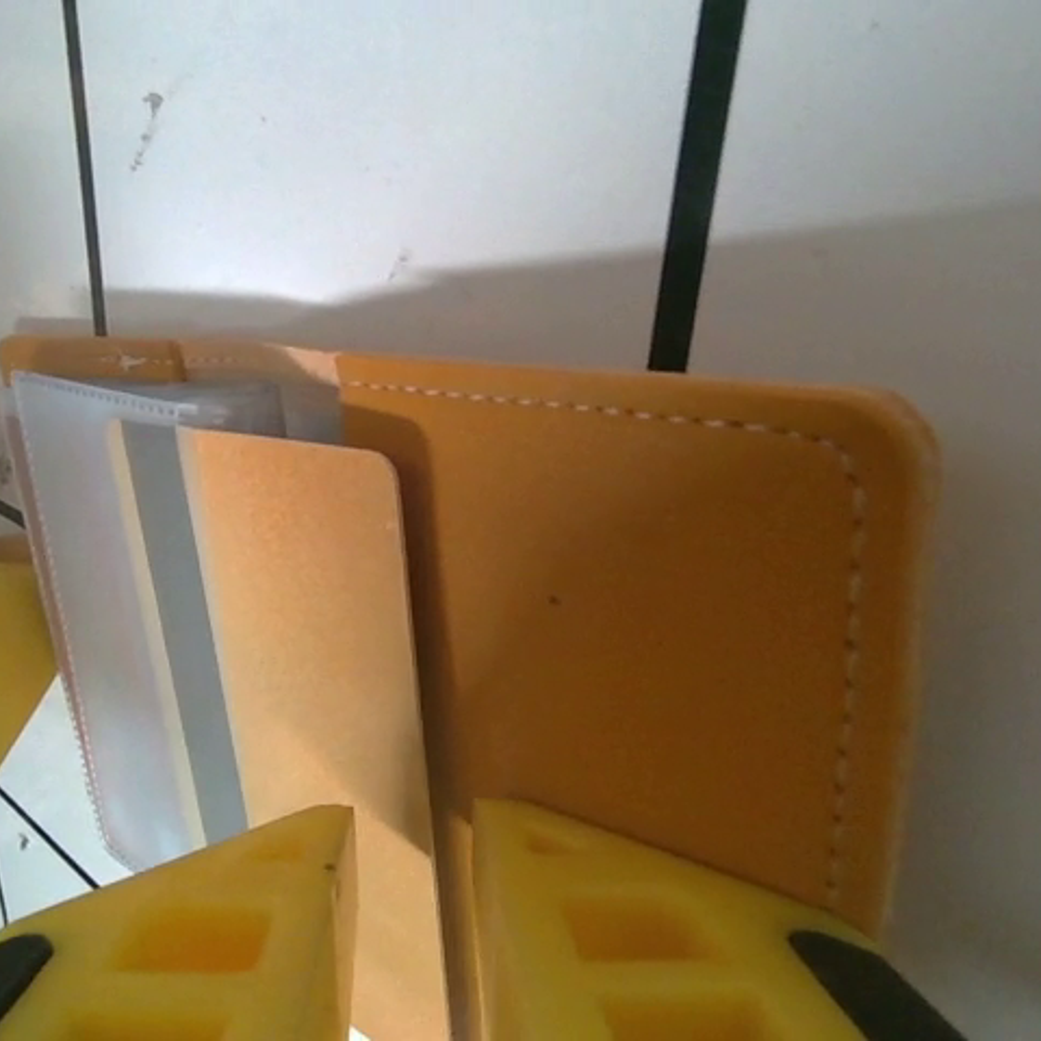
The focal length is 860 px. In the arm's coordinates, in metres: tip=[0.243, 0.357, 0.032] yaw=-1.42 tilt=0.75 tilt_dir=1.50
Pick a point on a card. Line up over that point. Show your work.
Card: at (289, 630)
Where the gripper would land: (426, 837)
Error right in the picture ≈ -0.020 m
Error up in the picture ≈ 0.019 m
Picture right, in the arm's axes = (cos(yaw), sin(yaw)) = (cos(-1.42), sin(-1.42)) = (0.150, -0.989)
Picture up, in the arm's axes = (-sin(yaw), cos(yaw)) = (0.989, 0.150)
Move = error right × picture right + error up × picture up = -0.020 × (0.150, -0.989) + 0.019 × (0.989, 0.150) = (0.016, 0.023) m
Target = tip + move = (0.243, 0.357) + (0.016, 0.023) = (0.259, 0.380) m
Distance to move = √(0.016² + 0.023²) = 0.028 m
Lined up before moving (within 0.02 m)? 0.028 ≥ 0.02, so no
